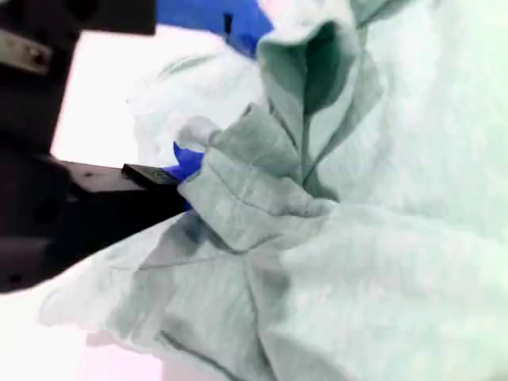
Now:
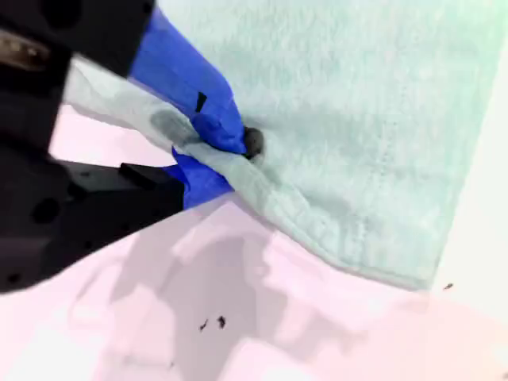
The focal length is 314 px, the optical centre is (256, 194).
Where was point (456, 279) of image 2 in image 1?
out of view
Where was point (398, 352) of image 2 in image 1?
out of view
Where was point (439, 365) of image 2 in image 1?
out of view
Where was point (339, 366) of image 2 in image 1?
out of view
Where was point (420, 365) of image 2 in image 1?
out of view
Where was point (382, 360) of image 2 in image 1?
out of view
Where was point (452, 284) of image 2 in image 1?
out of view
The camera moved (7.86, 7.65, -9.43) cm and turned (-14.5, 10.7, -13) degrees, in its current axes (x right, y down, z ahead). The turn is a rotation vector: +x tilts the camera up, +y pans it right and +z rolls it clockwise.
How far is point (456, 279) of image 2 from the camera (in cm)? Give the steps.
Match in image 1: out of view, so can't triangulate
Depth ≈ 8.3 cm
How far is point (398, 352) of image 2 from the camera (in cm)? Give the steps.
Match in image 1: out of view, so can't triangulate
Depth ≈ 8.4 cm
